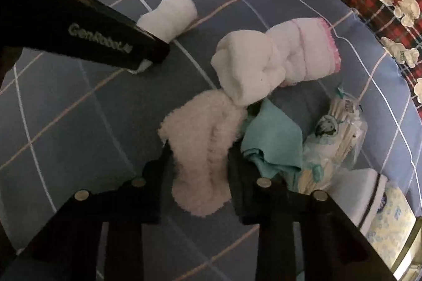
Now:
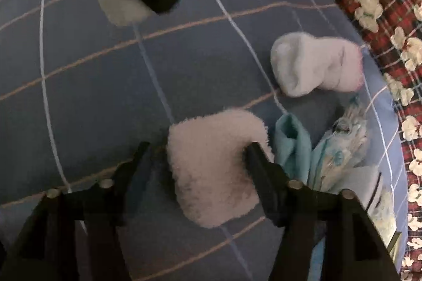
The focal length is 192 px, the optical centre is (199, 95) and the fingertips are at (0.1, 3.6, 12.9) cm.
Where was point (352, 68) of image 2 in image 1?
[319, 49]
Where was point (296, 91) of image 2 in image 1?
[244, 100]
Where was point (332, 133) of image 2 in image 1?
[315, 138]
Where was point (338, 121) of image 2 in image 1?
[321, 121]
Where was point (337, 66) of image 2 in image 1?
[298, 53]
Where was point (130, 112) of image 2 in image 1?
[96, 161]
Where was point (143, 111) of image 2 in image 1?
[105, 159]
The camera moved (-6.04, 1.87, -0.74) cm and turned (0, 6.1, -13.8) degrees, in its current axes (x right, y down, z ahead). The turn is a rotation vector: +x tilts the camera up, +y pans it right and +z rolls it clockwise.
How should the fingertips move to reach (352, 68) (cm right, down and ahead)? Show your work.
Same point in image 1: (319, 49)
Lens distortion: too large to triangulate
Estimated depth: about 13.8 cm
Right of the camera: about 14.4 cm
Down from the camera: about -2.6 cm
Offset = (right, down, depth) - fingertips = (14.4, -2.6, 13.8) - (0.1, 3.6, 12.9) = (14.3, -6.2, 0.9) cm
Is that point where the fingertips would close? no
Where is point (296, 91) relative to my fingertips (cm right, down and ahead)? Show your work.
Same point in image 1: (244, 100)
Lens distortion: too large to triangulate
Estimated depth: about 13.2 cm
Right of the camera: about 7.3 cm
Down from the camera: about -0.4 cm
Offset = (right, down, depth) - fingertips = (7.3, -0.4, 13.2) - (0.1, 3.6, 12.9) = (7.2, -4.0, 0.3) cm
Is that point where the fingertips would close? no
